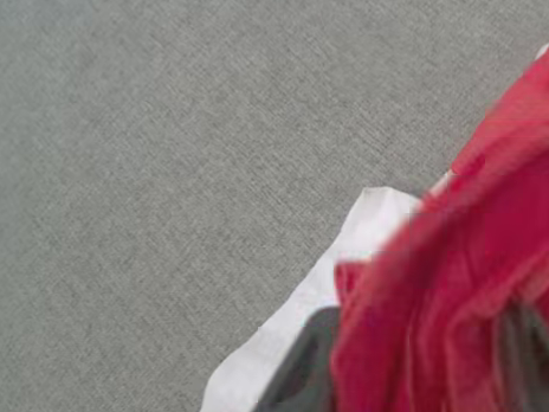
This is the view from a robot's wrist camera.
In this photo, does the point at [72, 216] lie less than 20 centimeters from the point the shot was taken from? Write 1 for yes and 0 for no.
0
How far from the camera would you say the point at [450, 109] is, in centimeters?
The depth is 19.1 centimeters.
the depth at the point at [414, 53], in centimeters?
Roughly 20.5 centimeters from the viewpoint.
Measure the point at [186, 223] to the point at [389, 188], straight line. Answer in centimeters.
About 7.7 centimeters.
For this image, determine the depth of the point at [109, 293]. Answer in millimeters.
I'd estimate 229 millimeters.
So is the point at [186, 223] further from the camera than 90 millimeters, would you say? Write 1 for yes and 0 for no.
1
